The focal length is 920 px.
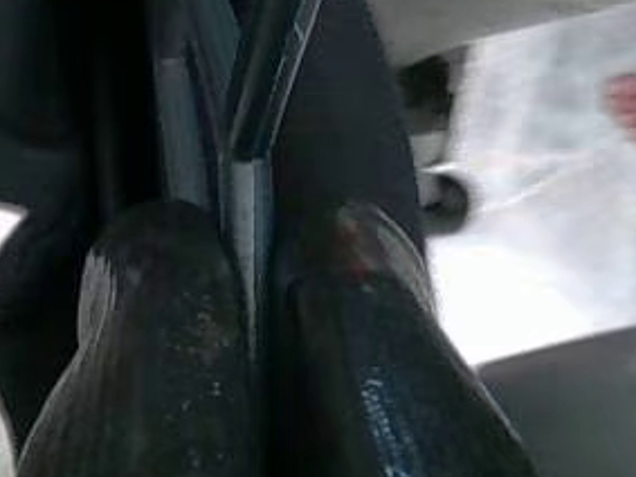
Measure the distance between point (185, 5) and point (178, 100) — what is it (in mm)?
12

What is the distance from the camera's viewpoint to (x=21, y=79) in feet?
0.482

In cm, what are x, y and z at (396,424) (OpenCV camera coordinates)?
(0.5, 1.2, 6.3)

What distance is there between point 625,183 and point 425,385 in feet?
3.078

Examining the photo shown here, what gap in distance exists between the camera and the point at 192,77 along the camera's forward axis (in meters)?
0.108

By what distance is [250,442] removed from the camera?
0.062 meters

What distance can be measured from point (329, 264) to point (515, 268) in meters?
0.867

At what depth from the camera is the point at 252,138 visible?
0.085 m

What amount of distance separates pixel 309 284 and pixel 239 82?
0.84 inches

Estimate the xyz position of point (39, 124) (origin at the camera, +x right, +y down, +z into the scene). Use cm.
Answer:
(-4.7, -1.9, 15.0)

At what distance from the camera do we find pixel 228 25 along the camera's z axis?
0.099 m

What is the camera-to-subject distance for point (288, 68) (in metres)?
0.082

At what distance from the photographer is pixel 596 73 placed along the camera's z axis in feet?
3.188

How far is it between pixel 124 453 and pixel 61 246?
110 mm

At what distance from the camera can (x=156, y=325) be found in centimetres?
6.7

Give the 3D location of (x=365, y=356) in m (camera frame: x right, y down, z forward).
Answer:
(0.003, 0.008, 0.067)

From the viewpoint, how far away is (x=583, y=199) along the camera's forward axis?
3.100 ft
